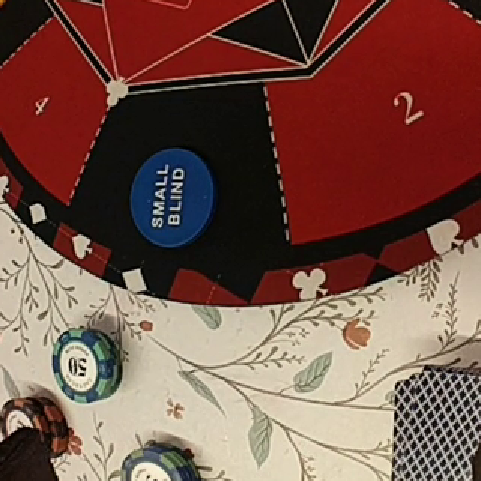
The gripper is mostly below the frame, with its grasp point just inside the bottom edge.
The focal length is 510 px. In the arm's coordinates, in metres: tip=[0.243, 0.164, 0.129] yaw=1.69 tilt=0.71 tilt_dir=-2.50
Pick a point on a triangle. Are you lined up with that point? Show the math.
Triangle: pixel (310, 5)
Going straight down, the gripper lands at: (378, 363)
Offset right in the image ≈ -0.021 m
Offset up in the image ≈ 0.165 m
Image right, in the arm's axes = (cos(yaw), sin(yaw)) = (cos(1.69), sin(1.69)) = (-0.119, 0.993)
Image up, in the arm's axes = (-sin(yaw), cos(yaw)) = (-0.993, -0.119)
Move = offset right × image right + offset up × image up = -0.021 × (-0.119, 0.993) + 0.165 × (-0.993, -0.119) = (-0.161, -0.040) m
New position = tip + move = (0.243, 0.164) + (-0.161, -0.040) = (0.082, 0.124) m
Length of the move = √((-0.161)² + (-0.040)²) = 0.166 m
Lined up (within 0.02 m)? 0.166 ≥ 0.02, so no
